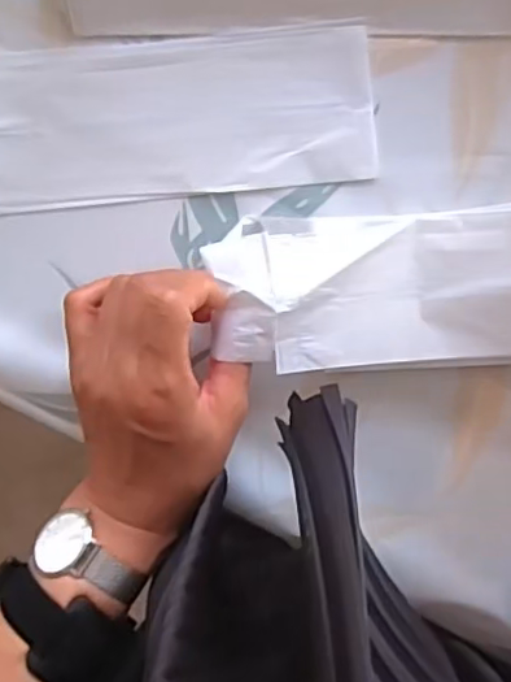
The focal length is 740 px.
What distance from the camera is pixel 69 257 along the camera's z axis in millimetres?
420

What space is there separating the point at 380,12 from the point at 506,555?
0.305 meters

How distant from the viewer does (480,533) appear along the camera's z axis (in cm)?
41.9

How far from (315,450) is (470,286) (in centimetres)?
13.3

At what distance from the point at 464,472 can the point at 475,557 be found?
0.153 feet

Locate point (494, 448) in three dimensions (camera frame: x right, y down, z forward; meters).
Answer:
(0.134, 0.059, 0.414)

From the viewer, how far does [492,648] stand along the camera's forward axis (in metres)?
0.437

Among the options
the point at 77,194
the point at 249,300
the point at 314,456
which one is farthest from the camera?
the point at 77,194

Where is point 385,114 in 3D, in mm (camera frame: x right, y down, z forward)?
(71, -123, 386)

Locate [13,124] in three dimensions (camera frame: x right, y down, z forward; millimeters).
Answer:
(-132, -119, 403)

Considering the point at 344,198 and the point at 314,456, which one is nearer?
the point at 314,456

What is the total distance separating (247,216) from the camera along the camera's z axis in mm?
403

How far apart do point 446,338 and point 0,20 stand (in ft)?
0.977

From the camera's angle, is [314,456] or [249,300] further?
[249,300]

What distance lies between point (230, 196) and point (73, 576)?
20.4cm

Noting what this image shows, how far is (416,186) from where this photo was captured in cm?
39.2

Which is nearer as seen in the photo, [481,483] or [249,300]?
[249,300]

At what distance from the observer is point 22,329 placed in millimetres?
428

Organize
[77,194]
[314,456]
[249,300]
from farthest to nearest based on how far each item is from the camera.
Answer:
[77,194] → [249,300] → [314,456]

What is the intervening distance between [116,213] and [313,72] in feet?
0.440

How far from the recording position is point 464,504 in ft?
1.378

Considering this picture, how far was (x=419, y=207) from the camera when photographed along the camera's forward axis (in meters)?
0.393

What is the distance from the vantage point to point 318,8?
0.375m
